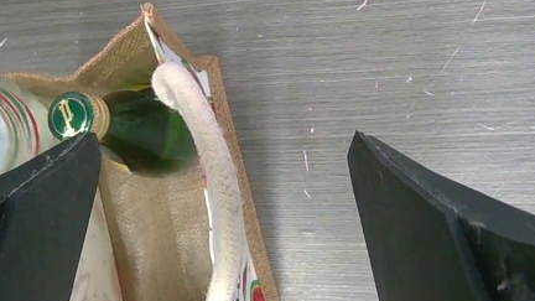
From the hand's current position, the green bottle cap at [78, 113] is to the left.
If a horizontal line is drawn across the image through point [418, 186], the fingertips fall above it.
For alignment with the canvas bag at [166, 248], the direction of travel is left.
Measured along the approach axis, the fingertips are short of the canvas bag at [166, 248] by 7.4 centimetres.
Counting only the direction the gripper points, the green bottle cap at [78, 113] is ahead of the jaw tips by 6.0 centimetres.
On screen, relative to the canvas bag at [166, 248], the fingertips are higher.
